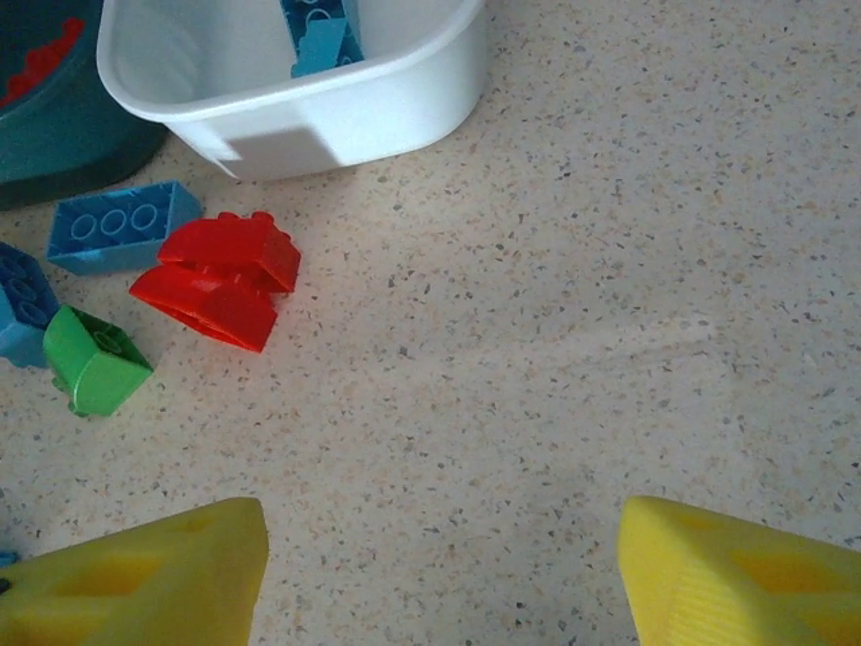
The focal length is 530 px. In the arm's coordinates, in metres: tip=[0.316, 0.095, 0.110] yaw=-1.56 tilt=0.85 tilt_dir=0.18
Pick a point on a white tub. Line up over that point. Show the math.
White tub: at (195, 66)
Where the gripper would land: (495, 530)
Error right in the picture ≈ -0.138 m
Error up in the picture ≈ 0.221 m
Picture right, in the arm's axes = (cos(yaw), sin(yaw)) = (cos(-1.56), sin(-1.56)) = (0.011, -1.000)
Picture up, in the arm's axes = (-sin(yaw), cos(yaw)) = (1.000, 0.011)
Move = error right · picture right + error up · picture up = -0.138 · (0.011, -1.000) + 0.221 · (1.000, 0.011) = (0.219, 0.140) m
Target = tip + move = (0.316, 0.095) + (0.219, 0.140) = (0.535, 0.235) m
Distance to move = √(0.219² + 0.140²) = 0.260 m
Lined up to begin with (within 0.02 m)? 0.260 ≥ 0.02, so no
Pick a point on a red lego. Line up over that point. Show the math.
Red lego: at (217, 279)
Where the gripper would land: (495, 530)
Error right in the picture ≈ -0.100 m
Error up in the picture ≈ 0.092 m
Picture right, in the arm's axes = (cos(yaw), sin(yaw)) = (cos(-1.56), sin(-1.56)) = (0.011, -1.000)
Picture up, in the arm's axes = (-sin(yaw), cos(yaw)) = (1.000, 0.011)
Move = error right · picture right + error up · picture up = -0.100 · (0.011, -1.000) + 0.092 · (1.000, 0.011) = (0.091, 0.101) m
Target = tip + move = (0.316, 0.095) + (0.091, 0.101) = (0.407, 0.196) m
Distance to move = √(0.091² + 0.101²) = 0.136 m
Lined up to begin with (within 0.02 m)? 0.136 ≥ 0.02, so no
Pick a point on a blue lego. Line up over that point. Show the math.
Blue lego: at (112, 232)
Where the gripper would land: (495, 530)
Error right in the picture ≈ -0.169 m
Error up in the picture ≈ 0.130 m
Picture right, in the arm's axes = (cos(yaw), sin(yaw)) = (cos(-1.56), sin(-1.56)) = (0.011, -1.000)
Picture up, in the arm's axes = (-sin(yaw), cos(yaw)) = (1.000, 0.011)
Move = error right · picture right + error up · picture up = -0.169 · (0.011, -1.000) + 0.130 · (1.000, 0.011) = (0.128, 0.170) m
Target = tip + move = (0.316, 0.095) + (0.128, 0.170) = (0.444, 0.265) m
Distance to move = √(0.128² + 0.170²) = 0.213 m
Lined up to begin with (within 0.02 m)? 0.213 ≥ 0.02, so no
